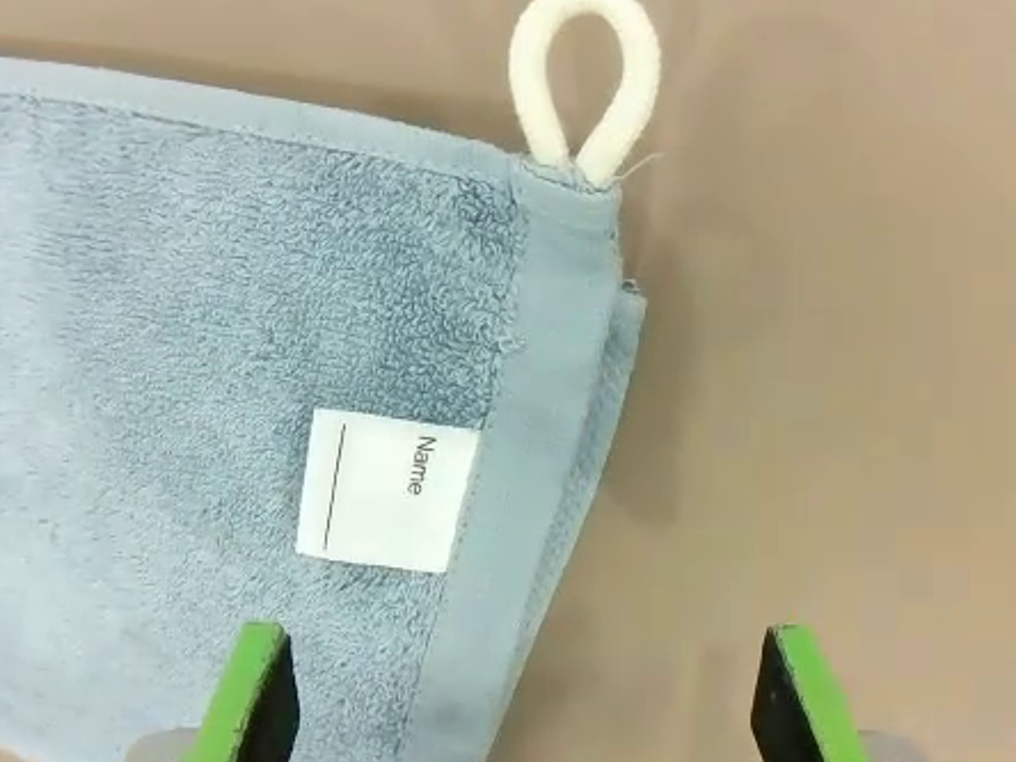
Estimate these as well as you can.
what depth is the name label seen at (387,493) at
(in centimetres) The depth is 16.7 cm.
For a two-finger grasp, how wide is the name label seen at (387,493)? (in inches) It measures about 1.3 in.
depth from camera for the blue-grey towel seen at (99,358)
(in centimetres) About 15.7 cm from the camera.
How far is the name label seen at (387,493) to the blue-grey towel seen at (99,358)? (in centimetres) roughly 6.8 cm
